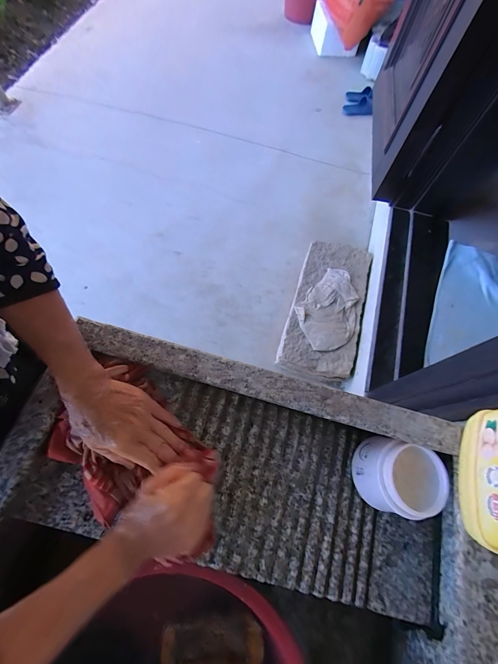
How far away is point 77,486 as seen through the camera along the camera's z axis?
0.358 metres

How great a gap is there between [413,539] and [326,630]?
0.207 m

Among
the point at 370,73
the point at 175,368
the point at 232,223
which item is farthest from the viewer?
the point at 370,73

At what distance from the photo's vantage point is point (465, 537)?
0.338m

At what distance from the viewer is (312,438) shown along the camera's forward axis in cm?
44.1

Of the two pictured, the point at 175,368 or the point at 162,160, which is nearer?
the point at 175,368

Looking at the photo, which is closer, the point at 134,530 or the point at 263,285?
the point at 134,530

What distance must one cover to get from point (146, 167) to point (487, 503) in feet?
6.171

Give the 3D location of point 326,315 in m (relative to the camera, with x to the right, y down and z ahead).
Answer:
(0.304, -0.064, 1.149)

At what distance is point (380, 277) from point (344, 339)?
0.937ft

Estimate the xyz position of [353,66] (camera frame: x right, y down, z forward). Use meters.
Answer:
(0.722, -1.843, 2.040)

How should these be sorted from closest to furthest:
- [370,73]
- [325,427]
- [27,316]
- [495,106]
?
[27,316] → [325,427] → [495,106] → [370,73]

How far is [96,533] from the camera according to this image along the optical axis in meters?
0.347

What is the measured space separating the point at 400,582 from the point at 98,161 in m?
1.971

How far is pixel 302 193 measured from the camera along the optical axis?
1.661 metres

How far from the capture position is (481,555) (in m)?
0.331

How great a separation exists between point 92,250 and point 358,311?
3.858 feet

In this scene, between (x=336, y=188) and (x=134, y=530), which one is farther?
(x=336, y=188)

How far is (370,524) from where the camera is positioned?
41.7 cm

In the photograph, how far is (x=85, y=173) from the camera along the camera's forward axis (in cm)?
154.5

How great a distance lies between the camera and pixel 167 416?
1.269ft

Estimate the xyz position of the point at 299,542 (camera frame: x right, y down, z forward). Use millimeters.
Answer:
(67, 280, 391)

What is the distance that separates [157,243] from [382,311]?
1043 mm
